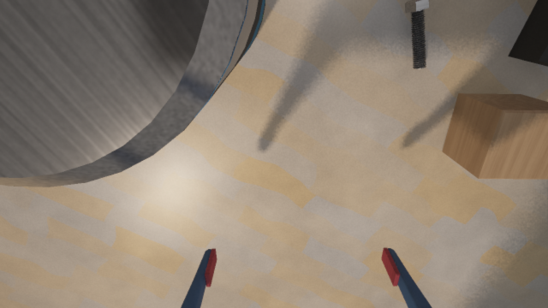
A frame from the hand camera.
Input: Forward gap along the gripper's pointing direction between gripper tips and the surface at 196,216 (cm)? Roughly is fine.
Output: 5
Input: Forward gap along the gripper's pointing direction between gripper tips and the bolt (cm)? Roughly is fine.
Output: 5
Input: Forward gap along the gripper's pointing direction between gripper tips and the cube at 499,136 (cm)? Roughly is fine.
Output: 2
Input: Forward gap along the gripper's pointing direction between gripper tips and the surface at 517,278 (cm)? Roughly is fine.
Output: 5
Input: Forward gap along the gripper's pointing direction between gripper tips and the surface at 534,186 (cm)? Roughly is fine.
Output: 5
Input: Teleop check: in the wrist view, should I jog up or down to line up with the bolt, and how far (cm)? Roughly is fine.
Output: up: 9
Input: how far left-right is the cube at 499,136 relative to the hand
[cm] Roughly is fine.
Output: right: 9
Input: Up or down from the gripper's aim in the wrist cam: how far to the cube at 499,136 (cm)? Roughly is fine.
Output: up: 5
